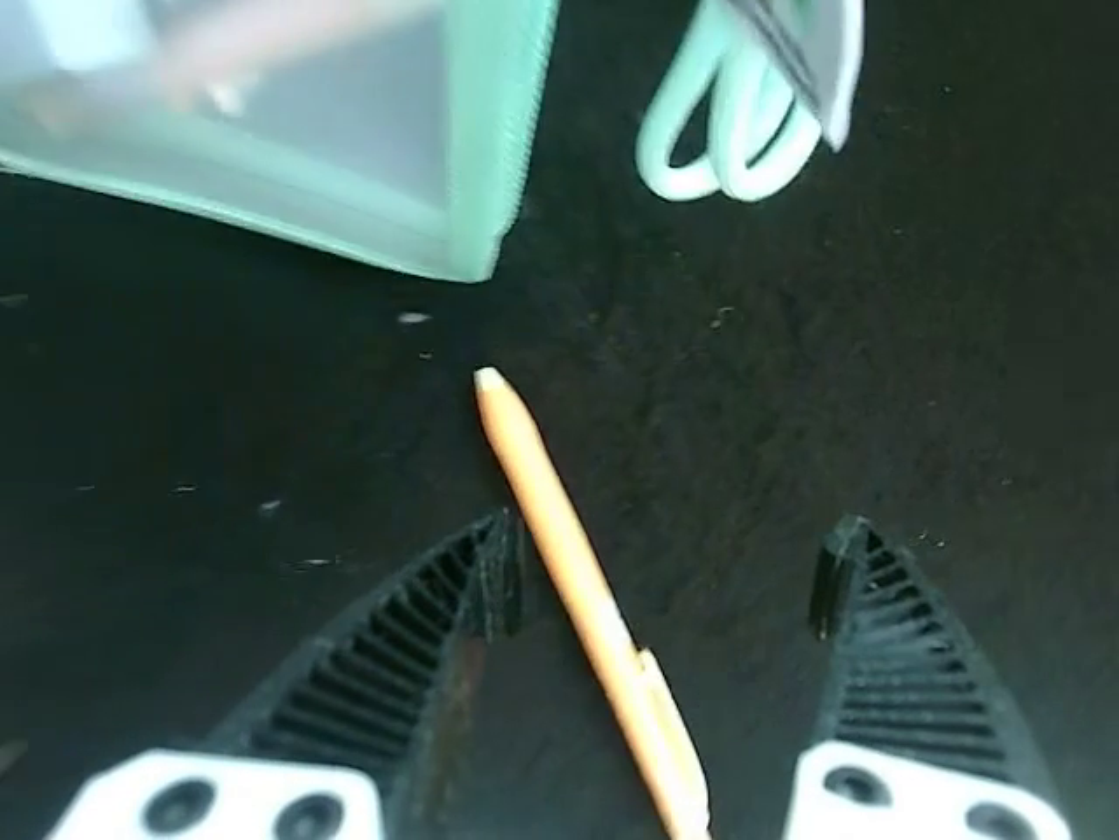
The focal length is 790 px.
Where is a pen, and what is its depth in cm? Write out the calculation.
Position in the image: (632, 678)
Endpoints: (569, 614), (612, 595)
Span in the image = √((612 − 569)² + (614 − 595)²) = 47 px
Physical span ≈ 1.3 cm
Distance from the camera = focal length × physical span ÷ span in the image = 790 × 1.3 ÷ 47 = 21.9 cm
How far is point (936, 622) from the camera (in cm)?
10.1
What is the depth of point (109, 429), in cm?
21.2
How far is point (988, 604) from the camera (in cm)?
25.8
